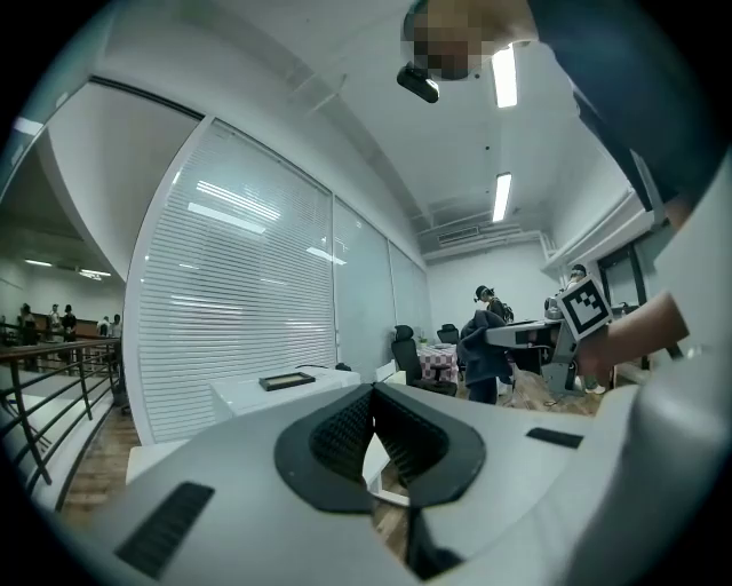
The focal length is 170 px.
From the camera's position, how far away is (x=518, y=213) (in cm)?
262.9

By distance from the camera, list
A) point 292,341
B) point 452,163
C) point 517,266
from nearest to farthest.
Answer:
point 292,341
point 452,163
point 517,266

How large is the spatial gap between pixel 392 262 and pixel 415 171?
59.79 inches

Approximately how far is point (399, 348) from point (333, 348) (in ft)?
3.04

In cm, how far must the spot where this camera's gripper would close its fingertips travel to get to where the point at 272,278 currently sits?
96.5

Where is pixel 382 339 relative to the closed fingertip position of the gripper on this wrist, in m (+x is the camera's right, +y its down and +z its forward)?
(0.140, 0.427, 1.702)

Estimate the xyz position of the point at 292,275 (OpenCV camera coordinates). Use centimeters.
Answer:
(-47.3, -12.1, 100.8)

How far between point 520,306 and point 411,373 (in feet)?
9.97

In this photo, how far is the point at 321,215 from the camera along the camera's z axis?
4.315 feet

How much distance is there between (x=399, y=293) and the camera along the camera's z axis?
2.43 m

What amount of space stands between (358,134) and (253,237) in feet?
6.92

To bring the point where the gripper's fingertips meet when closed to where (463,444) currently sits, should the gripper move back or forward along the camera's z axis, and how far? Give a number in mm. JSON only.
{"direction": "back", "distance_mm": 59}

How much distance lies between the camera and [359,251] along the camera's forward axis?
170.5 cm

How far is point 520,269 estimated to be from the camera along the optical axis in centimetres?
305.0

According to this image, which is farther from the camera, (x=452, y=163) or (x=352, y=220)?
(x=452, y=163)

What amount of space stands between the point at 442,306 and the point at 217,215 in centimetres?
420.9

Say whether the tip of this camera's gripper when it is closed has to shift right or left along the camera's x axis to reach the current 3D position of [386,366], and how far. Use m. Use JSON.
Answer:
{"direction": "right", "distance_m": 0.147}

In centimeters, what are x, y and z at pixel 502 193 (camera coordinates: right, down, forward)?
(190.8, -144.1, 187.6)

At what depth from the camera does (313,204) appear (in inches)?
49.31

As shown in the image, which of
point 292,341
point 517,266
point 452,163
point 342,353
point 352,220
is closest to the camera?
point 292,341

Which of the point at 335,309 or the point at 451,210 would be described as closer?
the point at 335,309

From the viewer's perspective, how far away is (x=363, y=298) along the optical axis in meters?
1.62

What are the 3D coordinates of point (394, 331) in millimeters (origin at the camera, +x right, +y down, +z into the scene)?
(312, 453, 2089)

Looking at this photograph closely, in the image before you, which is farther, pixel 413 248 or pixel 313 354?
pixel 413 248

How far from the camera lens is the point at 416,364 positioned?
2.00 meters

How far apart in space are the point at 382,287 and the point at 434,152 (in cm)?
207.9

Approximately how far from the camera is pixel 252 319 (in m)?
0.76
